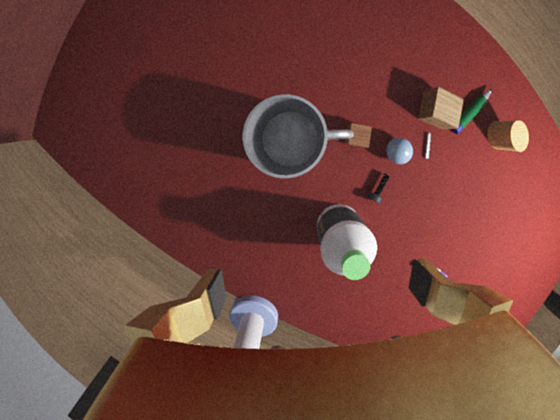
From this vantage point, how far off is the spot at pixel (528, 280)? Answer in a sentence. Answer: The depth at the spot at pixel (528, 280) is 0.371 m.
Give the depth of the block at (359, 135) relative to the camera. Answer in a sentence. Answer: The distance between the lens and the block at (359, 135) is 0.310 m.
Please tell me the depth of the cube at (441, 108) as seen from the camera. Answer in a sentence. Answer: The cube at (441, 108) is at a depth of 0.269 m.
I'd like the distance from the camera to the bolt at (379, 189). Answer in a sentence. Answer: The distance from the camera to the bolt at (379, 189) is 0.339 m.
